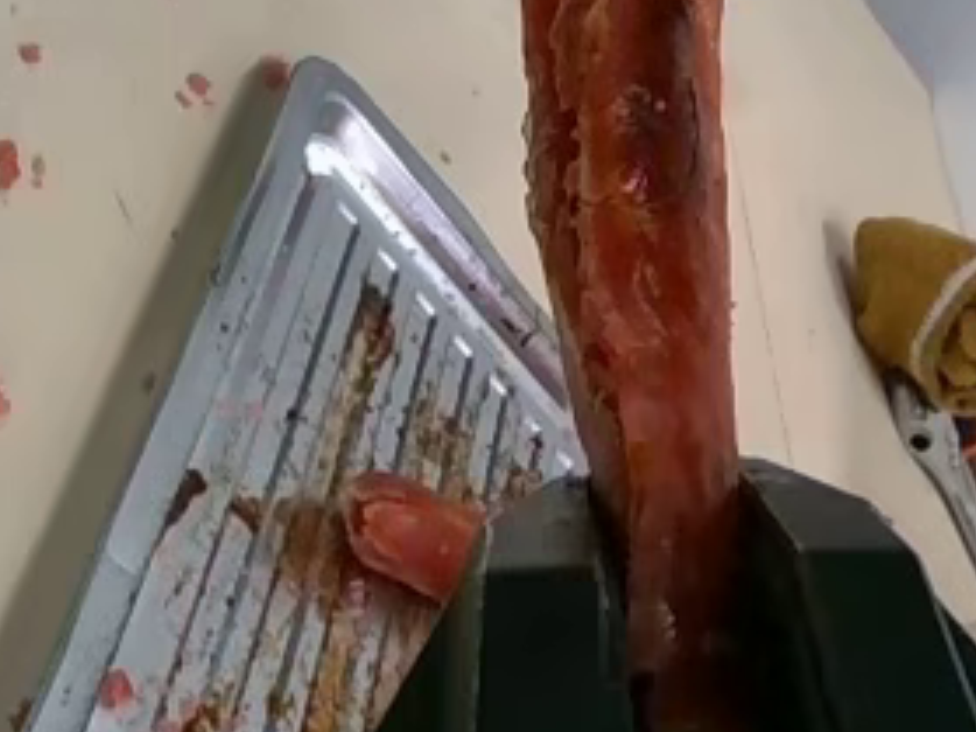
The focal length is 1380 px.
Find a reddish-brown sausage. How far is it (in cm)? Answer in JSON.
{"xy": [655, 204], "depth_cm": 9.1}
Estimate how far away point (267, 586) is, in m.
0.203
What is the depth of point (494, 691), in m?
0.067
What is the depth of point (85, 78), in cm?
21.2
